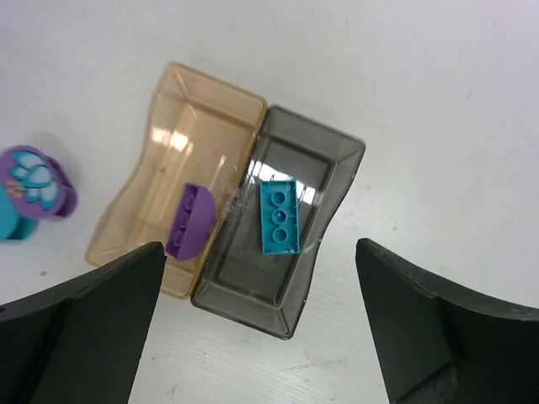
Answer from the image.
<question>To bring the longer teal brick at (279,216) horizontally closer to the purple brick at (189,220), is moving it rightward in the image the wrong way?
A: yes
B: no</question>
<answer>A: yes</answer>
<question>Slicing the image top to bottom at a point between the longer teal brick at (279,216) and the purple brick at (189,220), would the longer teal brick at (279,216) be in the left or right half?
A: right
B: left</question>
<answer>A: right</answer>
